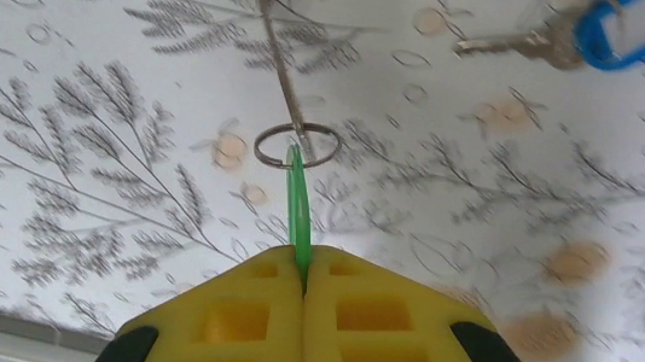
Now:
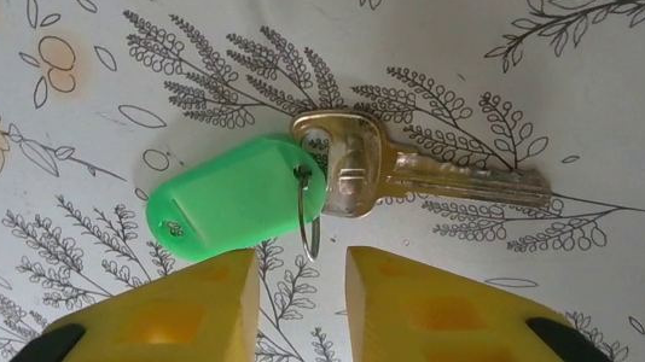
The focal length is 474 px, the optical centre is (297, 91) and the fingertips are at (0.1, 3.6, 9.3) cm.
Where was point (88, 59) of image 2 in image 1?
out of view
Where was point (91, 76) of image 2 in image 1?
out of view
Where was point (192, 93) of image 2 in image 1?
out of view
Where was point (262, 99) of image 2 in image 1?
out of view
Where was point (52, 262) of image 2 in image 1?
out of view
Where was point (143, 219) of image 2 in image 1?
[33, 88]
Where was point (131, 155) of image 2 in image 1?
[17, 31]
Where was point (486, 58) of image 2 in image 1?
out of view
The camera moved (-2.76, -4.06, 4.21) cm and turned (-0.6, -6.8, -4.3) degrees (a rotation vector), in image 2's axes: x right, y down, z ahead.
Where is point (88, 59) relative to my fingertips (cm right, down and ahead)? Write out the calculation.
Same point in image 1: out of view, so can't triangulate
Depth ≈ 10.2 cm
Right of the camera = (x − centre x) × depth ÷ focal length = (88 − 297) × 10.2 ÷ 474 = -4.5 cm
Down from the camera = (y − centre y) × depth ÷ focal length = (59 − 91) × 10.2 ÷ 474 = -0.7 cm
Offset = (right, down, depth) − fingertips = (-4.5, -0.7, 10.2) − (0.1, 3.6, 9.3) = (-4.6, -4.3, 0.9) cm
Would the fingertips close on that exact spot? no
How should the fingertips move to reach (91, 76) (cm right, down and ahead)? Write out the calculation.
Same point in image 1: out of view, so can't triangulate
Depth ≈ 10.4 cm
Right of the camera = (x − centre x) × depth ÷ focal length = (91 − 297) × 10.4 ÷ 474 = -4.5 cm
Down from the camera = (y − centre y) × depth ÷ focal length = (76 − 91) × 10.4 ÷ 474 = -0.3 cm
Offset = (right, down, depth) − fingertips = (-4.5, -0.3, 10.4) − (0.1, 3.6, 9.3) = (-4.6, -3.9, 1.1) cm
Would the fingertips close on that exact spot? no
